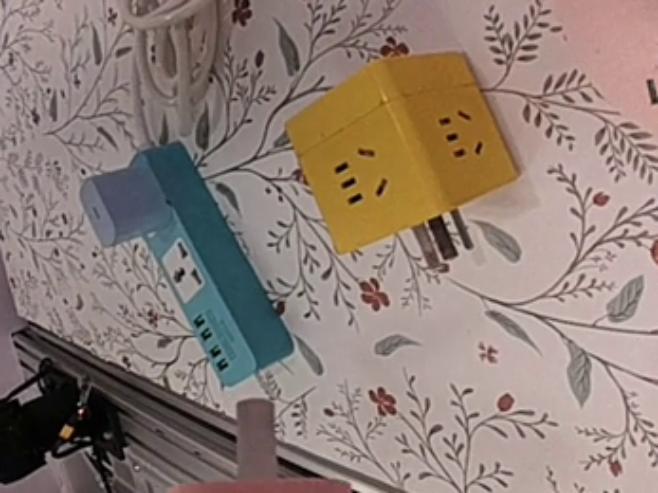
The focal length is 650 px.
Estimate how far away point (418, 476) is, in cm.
34.4
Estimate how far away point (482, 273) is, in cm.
27.4
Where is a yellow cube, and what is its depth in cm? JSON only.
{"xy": [399, 145], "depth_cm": 21.6}
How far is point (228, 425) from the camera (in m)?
0.491
